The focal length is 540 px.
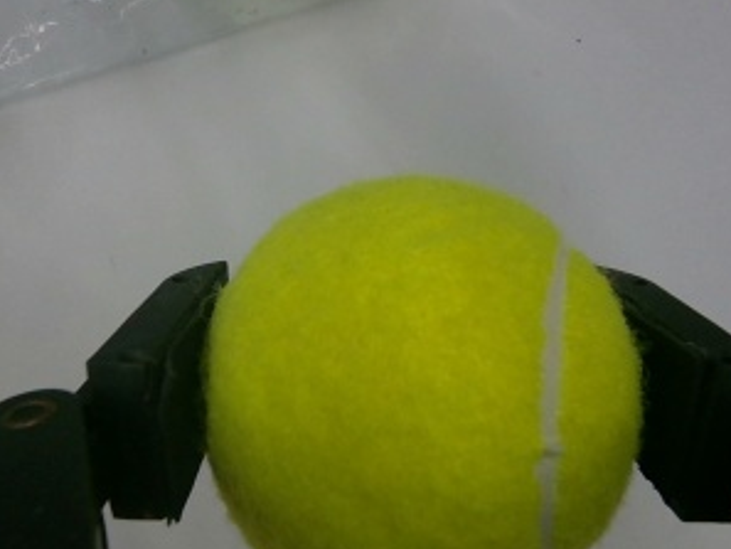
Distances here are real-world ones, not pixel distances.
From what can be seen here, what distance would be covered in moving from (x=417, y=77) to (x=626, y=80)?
3.73 inches

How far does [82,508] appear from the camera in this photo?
0.051 m

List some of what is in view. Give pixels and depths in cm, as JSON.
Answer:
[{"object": "ball", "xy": [424, 372], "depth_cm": 6.0}]

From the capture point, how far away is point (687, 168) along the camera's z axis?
232 millimetres

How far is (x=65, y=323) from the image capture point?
188 millimetres

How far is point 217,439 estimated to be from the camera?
0.072 meters

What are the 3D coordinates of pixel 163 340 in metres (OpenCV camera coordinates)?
(-0.027, 0.009, 0.071)

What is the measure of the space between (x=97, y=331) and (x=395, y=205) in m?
0.155

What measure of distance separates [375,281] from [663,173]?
0.212 m

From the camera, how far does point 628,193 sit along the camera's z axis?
0.742 ft

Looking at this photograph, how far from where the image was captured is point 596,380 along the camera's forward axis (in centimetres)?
6.5

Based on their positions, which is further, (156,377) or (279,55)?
(279,55)

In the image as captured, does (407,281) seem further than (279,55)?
No

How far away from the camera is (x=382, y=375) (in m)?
0.061

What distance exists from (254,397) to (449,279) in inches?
1.11

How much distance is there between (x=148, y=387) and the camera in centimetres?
6.6

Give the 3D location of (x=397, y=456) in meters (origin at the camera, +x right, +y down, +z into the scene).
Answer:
(0.003, 0.020, 0.059)

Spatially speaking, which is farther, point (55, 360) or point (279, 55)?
point (279, 55)
